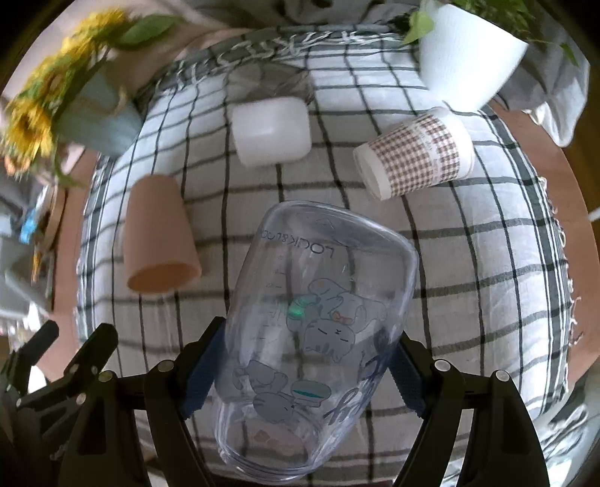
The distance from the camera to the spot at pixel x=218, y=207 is 0.230 metres.
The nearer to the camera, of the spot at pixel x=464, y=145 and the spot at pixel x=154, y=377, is the spot at pixel x=154, y=377.
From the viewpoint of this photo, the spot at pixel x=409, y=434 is 0.154 metres away.
